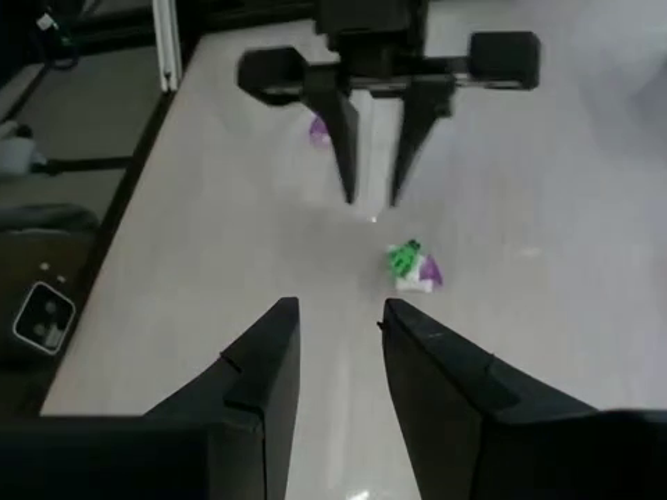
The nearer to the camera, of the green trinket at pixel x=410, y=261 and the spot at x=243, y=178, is the green trinket at pixel x=410, y=261.
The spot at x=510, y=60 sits 249 millimeters from the camera.
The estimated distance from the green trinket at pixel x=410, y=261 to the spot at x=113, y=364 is 226 millimeters.
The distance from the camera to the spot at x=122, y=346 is 326 millimeters.
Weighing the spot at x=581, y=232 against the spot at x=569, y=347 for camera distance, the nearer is the spot at x=569, y=347.
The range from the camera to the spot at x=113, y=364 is 318 millimeters.
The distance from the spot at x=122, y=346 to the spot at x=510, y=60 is 317 millimeters.
